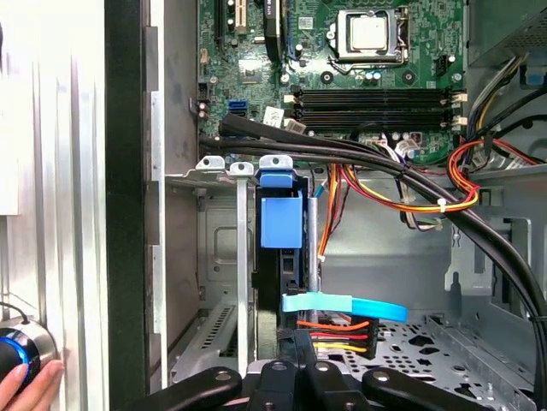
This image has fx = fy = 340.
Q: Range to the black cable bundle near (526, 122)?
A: 31.4 cm.
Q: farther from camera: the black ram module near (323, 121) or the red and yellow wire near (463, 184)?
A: The black ram module.
